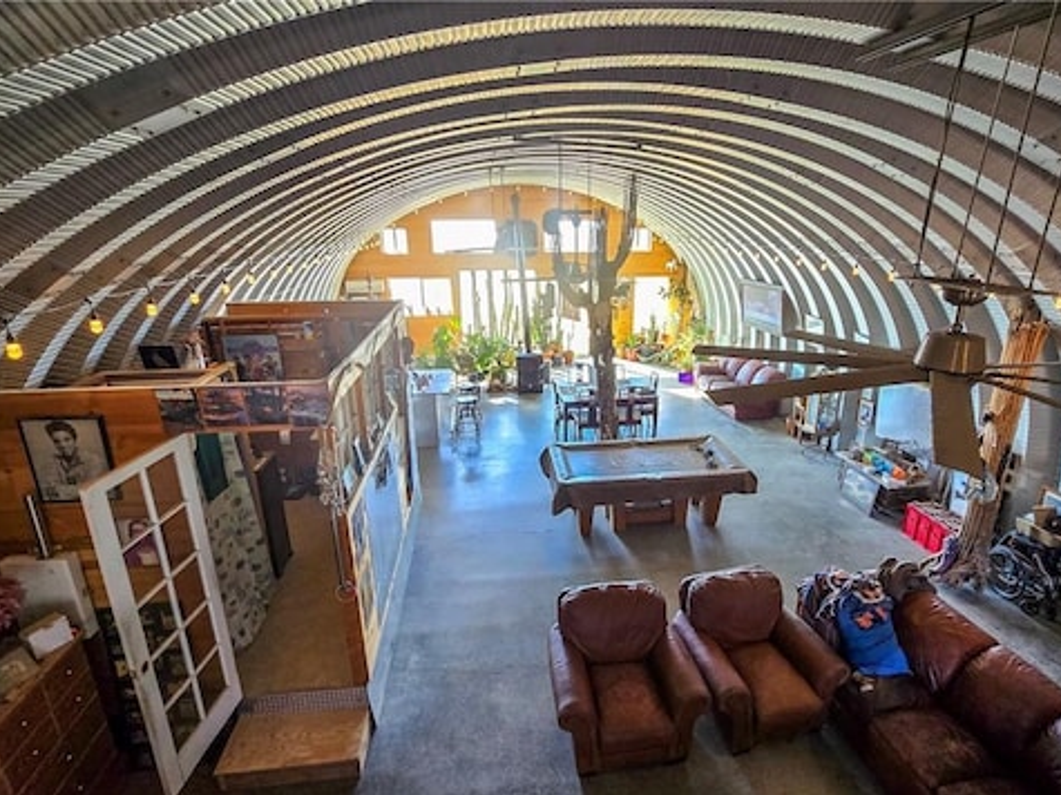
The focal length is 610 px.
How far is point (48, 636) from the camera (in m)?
3.651
